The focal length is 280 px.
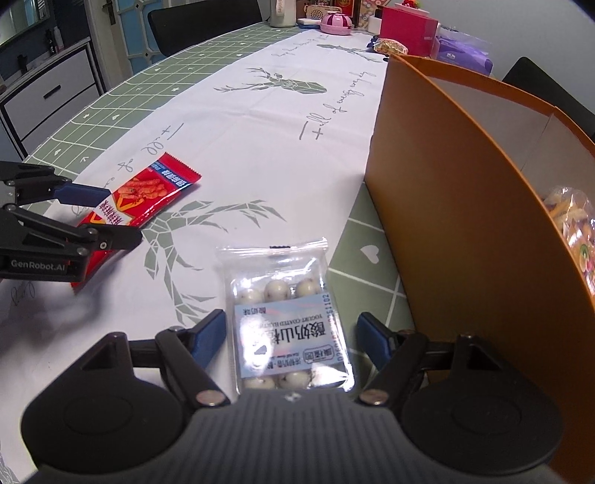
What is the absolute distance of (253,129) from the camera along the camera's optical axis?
280 millimetres

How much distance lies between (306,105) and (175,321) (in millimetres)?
286

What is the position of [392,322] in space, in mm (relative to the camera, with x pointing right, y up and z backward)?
(61, -44, -162)

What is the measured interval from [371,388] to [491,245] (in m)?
0.075

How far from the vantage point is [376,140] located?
0.194 meters

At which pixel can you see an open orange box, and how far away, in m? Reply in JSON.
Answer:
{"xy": [446, 186], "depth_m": 0.117}

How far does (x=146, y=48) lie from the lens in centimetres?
119.1

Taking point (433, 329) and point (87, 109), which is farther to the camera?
point (87, 109)

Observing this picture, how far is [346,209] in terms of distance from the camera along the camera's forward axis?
0.701ft

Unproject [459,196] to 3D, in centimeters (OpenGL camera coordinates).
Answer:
(7.5, 2.5, -10.9)

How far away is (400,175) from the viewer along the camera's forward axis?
0.165 meters

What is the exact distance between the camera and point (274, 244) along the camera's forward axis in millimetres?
194

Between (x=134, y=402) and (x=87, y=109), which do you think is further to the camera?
(x=87, y=109)

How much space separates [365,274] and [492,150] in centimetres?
11.7

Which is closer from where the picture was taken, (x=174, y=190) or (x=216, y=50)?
(x=174, y=190)

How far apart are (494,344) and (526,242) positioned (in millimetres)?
44

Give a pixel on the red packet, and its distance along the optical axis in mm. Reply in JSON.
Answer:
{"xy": [149, 193], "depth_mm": 206}

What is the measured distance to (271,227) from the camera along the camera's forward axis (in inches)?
7.98

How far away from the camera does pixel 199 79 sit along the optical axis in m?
0.381
